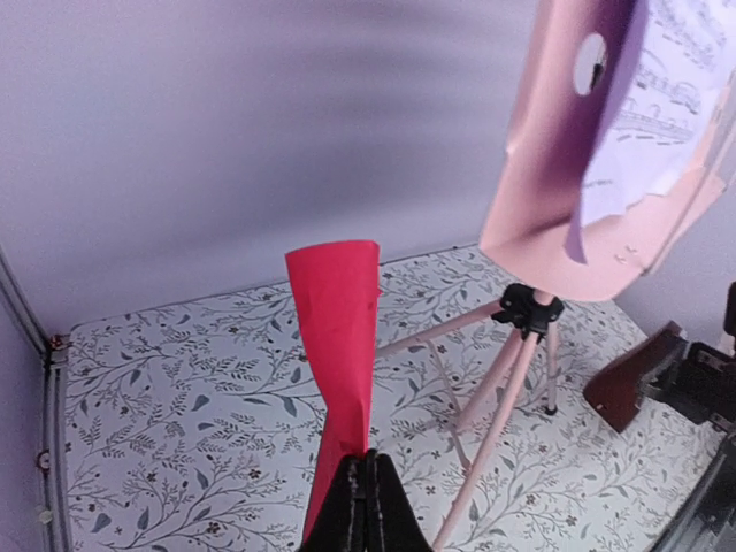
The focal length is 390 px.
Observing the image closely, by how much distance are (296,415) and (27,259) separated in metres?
0.479

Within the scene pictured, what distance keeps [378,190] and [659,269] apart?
66.0 cm

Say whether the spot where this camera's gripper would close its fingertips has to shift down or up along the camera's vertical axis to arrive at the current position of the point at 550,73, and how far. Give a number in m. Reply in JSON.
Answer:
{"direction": "up", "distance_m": 0.102}

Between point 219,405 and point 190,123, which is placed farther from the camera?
point 219,405

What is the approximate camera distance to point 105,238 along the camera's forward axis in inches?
19.75

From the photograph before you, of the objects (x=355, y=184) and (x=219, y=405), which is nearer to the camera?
(x=219, y=405)

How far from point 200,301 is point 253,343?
13.7cm

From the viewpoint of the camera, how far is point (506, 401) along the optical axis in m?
0.334

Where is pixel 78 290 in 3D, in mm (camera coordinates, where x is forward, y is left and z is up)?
(525, 467, -32)

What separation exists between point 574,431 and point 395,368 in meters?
0.316

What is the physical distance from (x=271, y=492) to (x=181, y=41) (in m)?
0.569

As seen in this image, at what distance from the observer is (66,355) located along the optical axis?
0.519m

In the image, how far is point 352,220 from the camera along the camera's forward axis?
2.311 feet

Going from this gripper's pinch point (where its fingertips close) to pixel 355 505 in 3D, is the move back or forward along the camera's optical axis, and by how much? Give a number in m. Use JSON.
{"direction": "back", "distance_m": 0.019}

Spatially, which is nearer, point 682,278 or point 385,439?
point 385,439

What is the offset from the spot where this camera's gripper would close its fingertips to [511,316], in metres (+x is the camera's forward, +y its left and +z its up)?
(0.247, -0.134, 0.010)

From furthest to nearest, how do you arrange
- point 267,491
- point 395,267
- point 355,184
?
point 395,267 → point 355,184 → point 267,491

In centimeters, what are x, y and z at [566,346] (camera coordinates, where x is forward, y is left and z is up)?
(67.8, -38.9, -14.6)

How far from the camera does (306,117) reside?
1.770 ft

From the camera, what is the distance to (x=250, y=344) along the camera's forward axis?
1.966 feet

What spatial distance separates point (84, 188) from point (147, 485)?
1.334ft

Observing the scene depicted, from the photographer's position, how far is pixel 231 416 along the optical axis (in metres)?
0.498

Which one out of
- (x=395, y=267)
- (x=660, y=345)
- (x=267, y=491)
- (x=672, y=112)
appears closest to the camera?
(x=672, y=112)

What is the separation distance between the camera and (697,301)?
638mm

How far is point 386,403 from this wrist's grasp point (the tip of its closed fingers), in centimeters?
48.1

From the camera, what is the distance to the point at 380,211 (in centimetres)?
72.0

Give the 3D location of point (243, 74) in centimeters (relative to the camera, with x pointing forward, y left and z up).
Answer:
(45.5, 15.9, 25.8)
